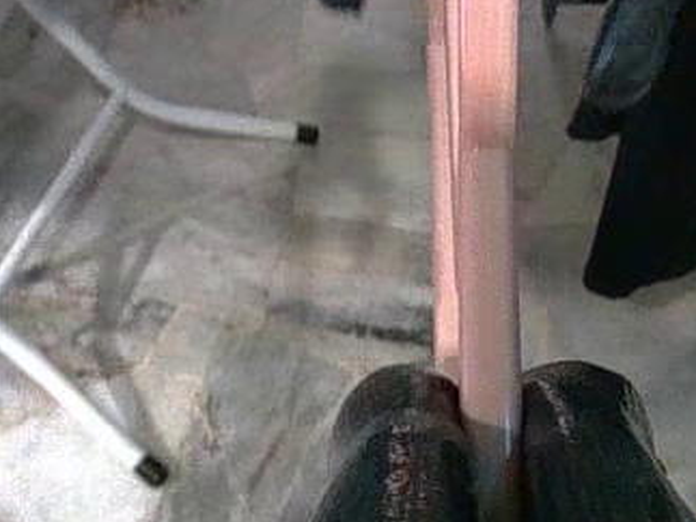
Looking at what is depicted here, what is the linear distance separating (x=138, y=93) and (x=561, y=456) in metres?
1.090

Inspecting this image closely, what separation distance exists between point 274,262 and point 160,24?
20.14 inches

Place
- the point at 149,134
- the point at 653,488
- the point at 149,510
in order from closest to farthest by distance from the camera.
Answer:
the point at 653,488 → the point at 149,510 → the point at 149,134

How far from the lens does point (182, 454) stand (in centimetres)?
93.1

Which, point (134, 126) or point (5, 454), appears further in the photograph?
point (134, 126)

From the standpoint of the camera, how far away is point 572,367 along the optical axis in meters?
0.082

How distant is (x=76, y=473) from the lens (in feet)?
3.070

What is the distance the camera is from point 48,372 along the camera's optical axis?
907mm

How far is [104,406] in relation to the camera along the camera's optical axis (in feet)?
3.216

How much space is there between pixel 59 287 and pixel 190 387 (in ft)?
0.768

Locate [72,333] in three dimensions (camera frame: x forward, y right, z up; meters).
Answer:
(1.046, -0.323, -0.088)

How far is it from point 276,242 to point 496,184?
1.009 meters

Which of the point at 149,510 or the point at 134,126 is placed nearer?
the point at 149,510

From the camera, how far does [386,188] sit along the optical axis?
1120 mm

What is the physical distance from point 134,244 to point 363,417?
3.516 feet

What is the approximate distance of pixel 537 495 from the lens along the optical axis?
70 mm

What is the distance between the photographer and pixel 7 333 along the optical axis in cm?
90.1

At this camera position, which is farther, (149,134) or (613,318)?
(149,134)

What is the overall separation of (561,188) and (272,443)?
1.558 ft

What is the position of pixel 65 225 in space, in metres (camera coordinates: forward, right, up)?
(1.153, -0.359, 0.042)

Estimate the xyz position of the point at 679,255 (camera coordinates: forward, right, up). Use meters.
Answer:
(0.894, 0.348, 0.005)

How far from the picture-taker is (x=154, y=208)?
3.775 feet

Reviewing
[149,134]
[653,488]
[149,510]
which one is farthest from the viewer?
[149,134]
